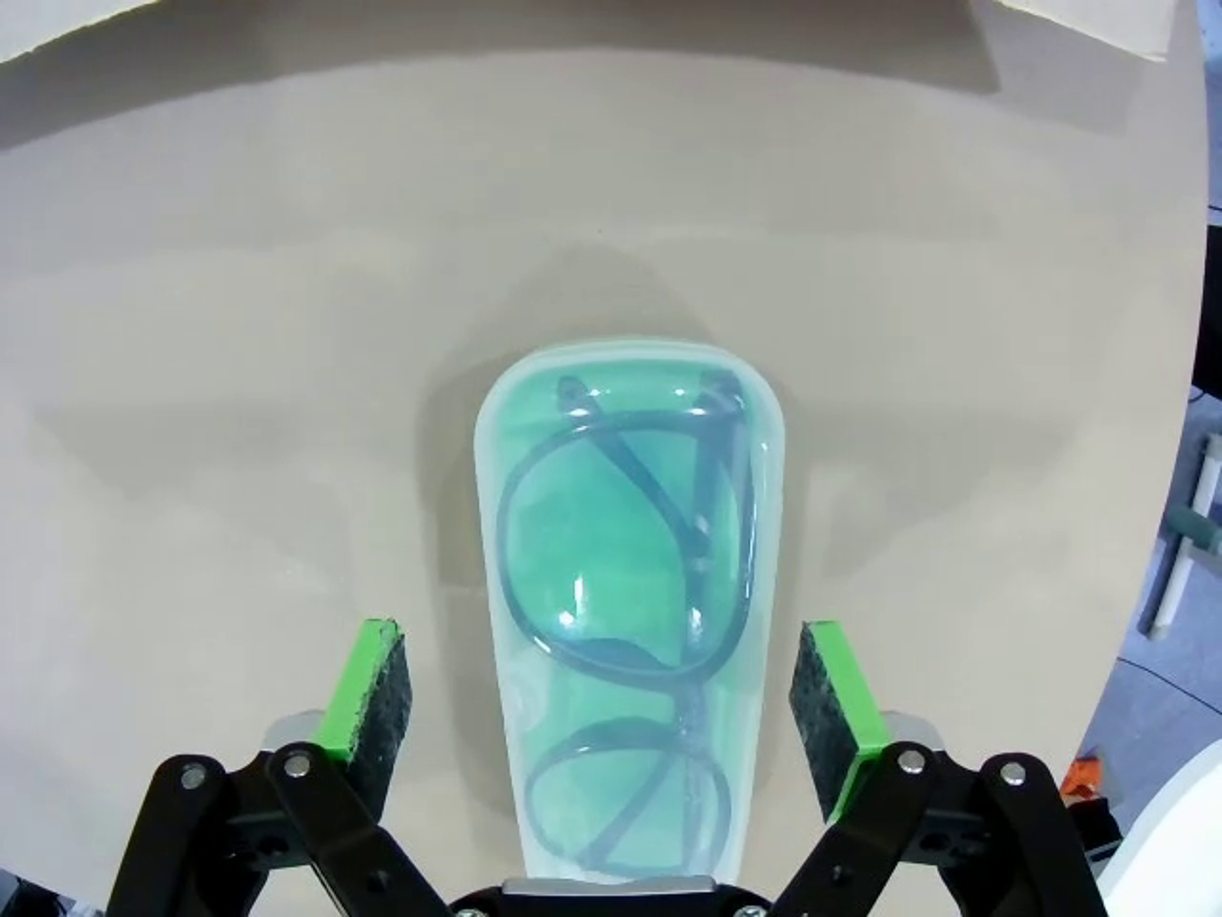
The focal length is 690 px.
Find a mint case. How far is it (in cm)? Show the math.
Pixel: (632, 574)
Endpoints: (491, 611), (772, 611)
Size in the image = 772 − 491 = 281 px
Actual size ≈ 6.0 cm
Distance from the camera = focal length × actual size / size in the image = 690 × 6.0 / 281 = 14.7 cm
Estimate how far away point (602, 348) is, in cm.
14.4
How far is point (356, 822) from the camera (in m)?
0.080
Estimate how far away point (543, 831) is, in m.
0.161
